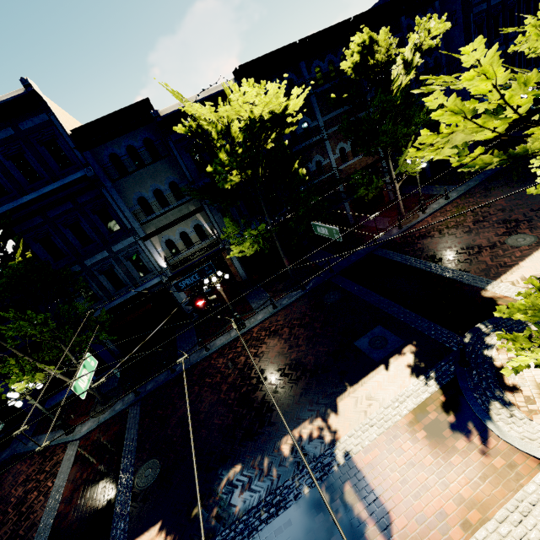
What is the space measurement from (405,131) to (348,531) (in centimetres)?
1563

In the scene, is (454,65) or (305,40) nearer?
(305,40)

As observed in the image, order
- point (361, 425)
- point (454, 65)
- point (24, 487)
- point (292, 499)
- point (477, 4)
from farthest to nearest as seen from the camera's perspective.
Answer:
point (454, 65) → point (477, 4) → point (24, 487) → point (361, 425) → point (292, 499)

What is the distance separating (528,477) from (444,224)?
1286 cm

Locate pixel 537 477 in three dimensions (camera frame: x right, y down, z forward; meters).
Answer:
(5.70, 4.42, 5.77)

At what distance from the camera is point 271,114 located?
31.6 ft

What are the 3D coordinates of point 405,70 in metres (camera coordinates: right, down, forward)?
(6.61, -9.73, 13.17)

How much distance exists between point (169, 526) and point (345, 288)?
11449 mm

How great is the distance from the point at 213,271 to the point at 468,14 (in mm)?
24540

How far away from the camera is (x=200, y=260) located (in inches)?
671

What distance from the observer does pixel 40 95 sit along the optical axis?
40.6 feet

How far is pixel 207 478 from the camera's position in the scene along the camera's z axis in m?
8.72

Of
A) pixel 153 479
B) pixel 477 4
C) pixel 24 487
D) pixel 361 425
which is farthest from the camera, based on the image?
pixel 477 4

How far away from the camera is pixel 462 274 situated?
11.6 m

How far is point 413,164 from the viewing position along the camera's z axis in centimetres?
1499

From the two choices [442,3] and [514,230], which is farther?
[442,3]

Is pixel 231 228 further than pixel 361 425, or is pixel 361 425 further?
pixel 231 228

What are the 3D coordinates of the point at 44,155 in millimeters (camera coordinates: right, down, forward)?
(-11161, -5654, 13352)

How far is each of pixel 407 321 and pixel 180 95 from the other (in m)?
13.1

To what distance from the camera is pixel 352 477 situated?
713 centimetres

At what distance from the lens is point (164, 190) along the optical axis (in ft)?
51.4

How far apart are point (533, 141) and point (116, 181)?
663 inches

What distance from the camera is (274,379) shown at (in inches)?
436
